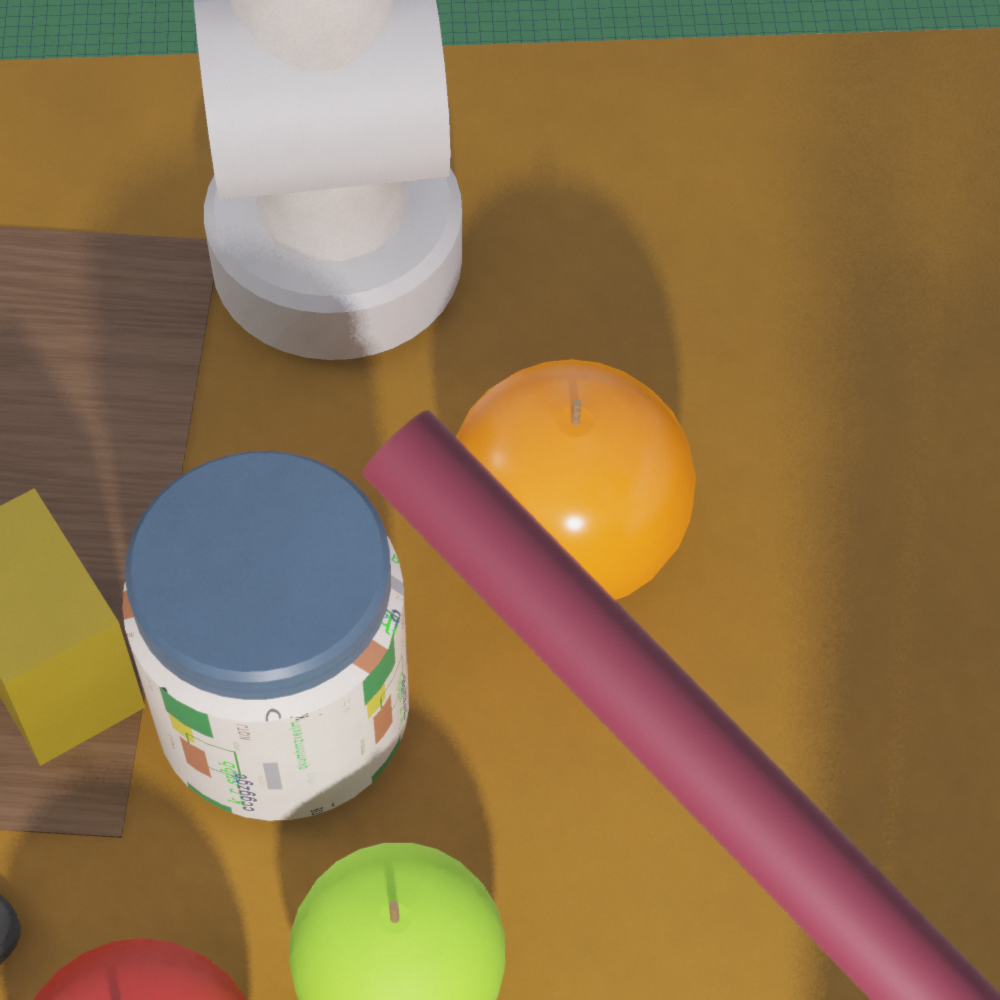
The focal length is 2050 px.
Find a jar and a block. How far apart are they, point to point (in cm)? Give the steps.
Jar: at (269, 633), depth: about 54.1 cm
Block: at (56, 637), depth: about 58.1 cm
Gap in the image plane: about 6.5 cm
Depth gap = 58.1 - 54.1 = 4.0 cm
Distance = sqrt(gap in the image plane^2 + depth gap^2) = sqrt(6.5^2 + 4.0^2) = 7.6 cm
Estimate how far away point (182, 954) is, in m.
0.54
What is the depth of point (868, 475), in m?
0.68
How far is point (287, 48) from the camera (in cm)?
60.5
